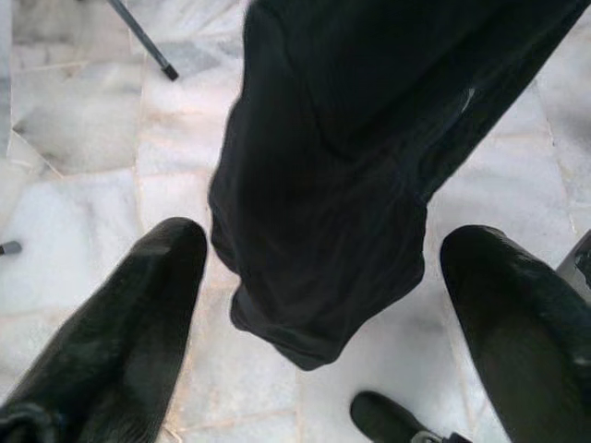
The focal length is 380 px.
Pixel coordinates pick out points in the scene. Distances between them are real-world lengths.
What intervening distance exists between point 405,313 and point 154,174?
0.576 meters

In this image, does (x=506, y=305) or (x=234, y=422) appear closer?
(x=506, y=305)

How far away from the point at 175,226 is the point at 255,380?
2.062 ft

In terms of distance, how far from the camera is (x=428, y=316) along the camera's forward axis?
64.5 cm

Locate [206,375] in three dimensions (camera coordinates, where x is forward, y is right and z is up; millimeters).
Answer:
(663, -162, -273)

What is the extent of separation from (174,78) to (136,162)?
22.1 cm

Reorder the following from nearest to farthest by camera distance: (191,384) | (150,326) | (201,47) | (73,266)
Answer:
(150,326)
(191,384)
(73,266)
(201,47)

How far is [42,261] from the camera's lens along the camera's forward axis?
0.771m

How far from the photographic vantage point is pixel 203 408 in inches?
25.48

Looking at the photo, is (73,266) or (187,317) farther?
(73,266)

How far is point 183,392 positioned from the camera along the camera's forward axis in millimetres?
658

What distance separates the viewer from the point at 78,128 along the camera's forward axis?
0.862 metres

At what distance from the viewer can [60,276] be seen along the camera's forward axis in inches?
29.77

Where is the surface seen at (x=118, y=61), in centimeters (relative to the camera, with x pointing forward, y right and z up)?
(90.8, -43.3, 38.3)

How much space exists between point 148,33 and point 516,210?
36.27 inches

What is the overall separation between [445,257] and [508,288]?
31mm

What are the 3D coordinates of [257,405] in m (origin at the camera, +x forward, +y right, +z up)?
(0.640, -0.070, -0.315)

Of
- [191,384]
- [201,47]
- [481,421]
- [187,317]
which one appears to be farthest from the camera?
[201,47]

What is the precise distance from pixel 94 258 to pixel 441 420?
70.1cm

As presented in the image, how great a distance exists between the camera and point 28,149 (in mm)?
861

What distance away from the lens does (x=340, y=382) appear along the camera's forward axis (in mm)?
634

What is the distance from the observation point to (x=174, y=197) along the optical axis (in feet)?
2.574

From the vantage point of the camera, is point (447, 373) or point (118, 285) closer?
point (118, 285)
